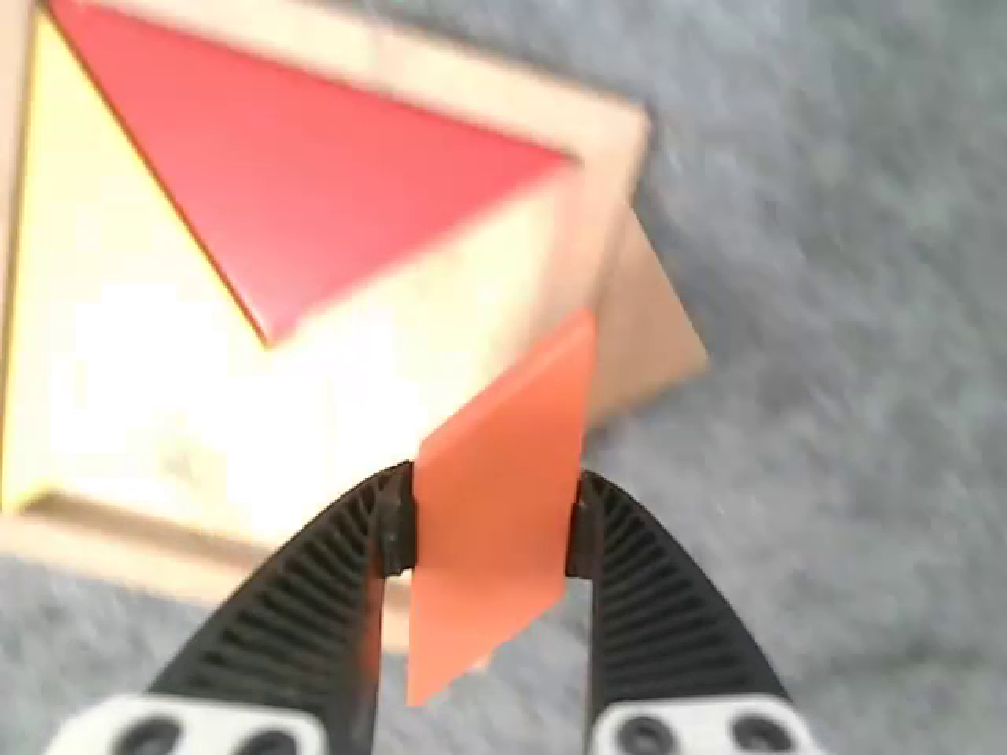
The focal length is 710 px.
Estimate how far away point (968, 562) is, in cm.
16.5
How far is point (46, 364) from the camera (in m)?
0.150
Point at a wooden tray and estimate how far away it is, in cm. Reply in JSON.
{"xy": [608, 173], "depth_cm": 13.4}
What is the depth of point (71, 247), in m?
0.143
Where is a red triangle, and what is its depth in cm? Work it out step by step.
Position in the image: (298, 180)
Opposite edges: (240, 302), (313, 74)
Size in the image = sqrt((313 - 240)^2 + (302 - 74)^2) = 239 px
Real size ≈ 4.6 cm
Depth = focal length * real size / size in the image = 710 * 4.6 / 239 = 13.7 cm
